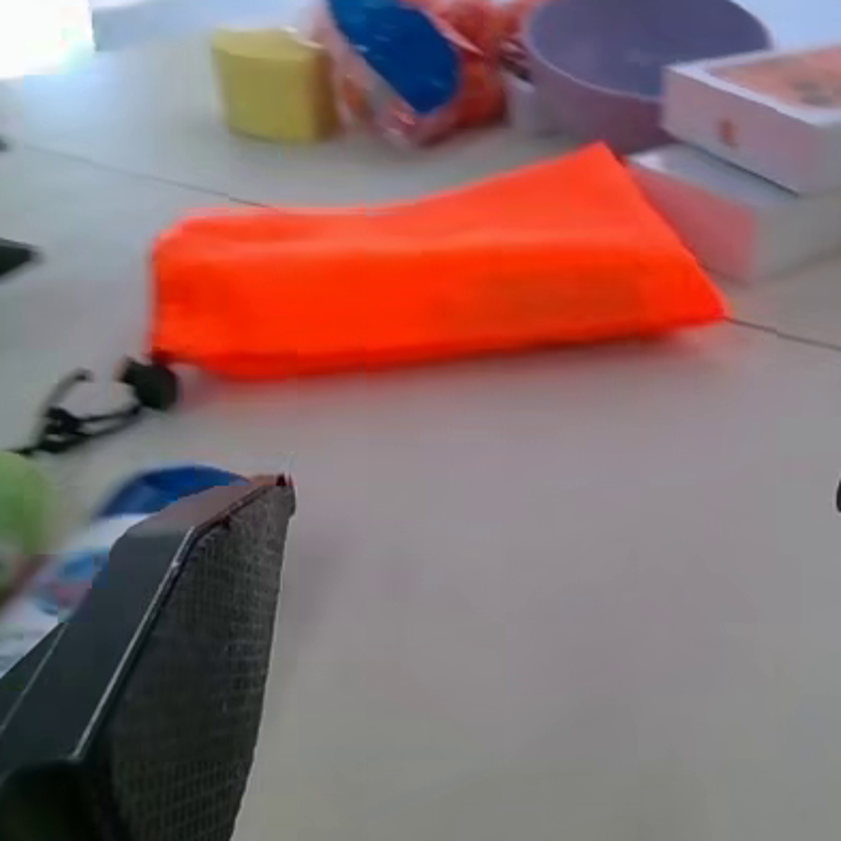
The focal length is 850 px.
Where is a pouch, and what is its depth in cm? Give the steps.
Pixel: (429, 260)
Edge pixels: (150, 297), (675, 235)
Apparent size = √((675 − 150)² + (297 − 235)²) = 529 px
True size ≈ 19.1 cm
Distance from the camera = focal length × true size ÷ apparent size = 850 × 19.1 ÷ 529 = 30.7 cm
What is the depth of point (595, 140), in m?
0.445
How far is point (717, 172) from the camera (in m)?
0.354
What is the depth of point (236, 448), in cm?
26.6
